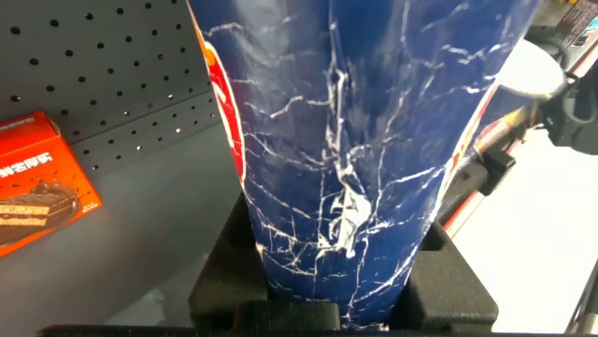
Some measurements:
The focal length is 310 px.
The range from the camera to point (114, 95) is 29.3 cm.
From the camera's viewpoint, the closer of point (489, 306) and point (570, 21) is point (489, 306).
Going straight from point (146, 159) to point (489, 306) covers 36.5 cm.
